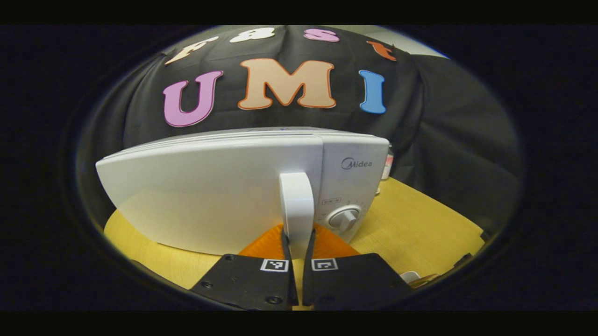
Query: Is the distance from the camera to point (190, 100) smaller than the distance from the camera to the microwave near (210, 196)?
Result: No
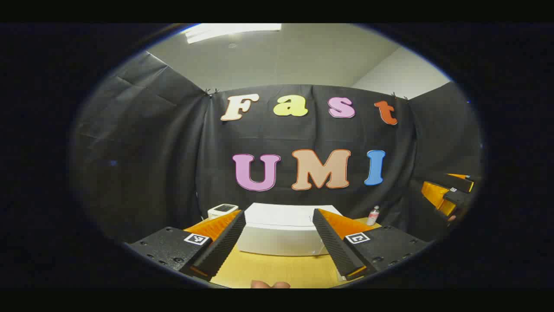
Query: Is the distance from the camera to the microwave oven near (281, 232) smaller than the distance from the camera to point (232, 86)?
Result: Yes
